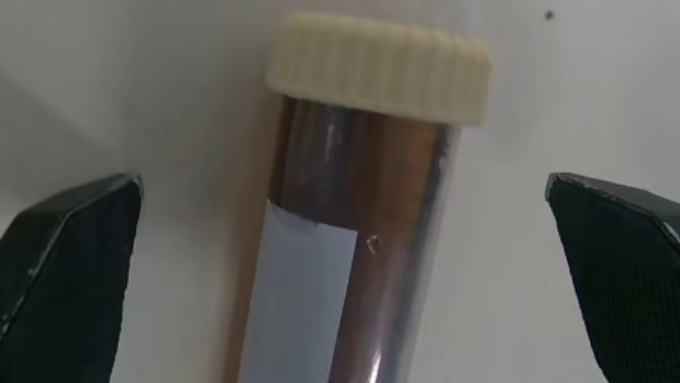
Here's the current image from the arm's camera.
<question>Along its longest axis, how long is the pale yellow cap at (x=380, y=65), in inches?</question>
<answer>~1.5 inches</answer>
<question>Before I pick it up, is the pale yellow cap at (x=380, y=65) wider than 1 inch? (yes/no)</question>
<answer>No</answer>
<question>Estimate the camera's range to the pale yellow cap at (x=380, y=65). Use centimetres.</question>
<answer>~9.2 centimetres</answer>
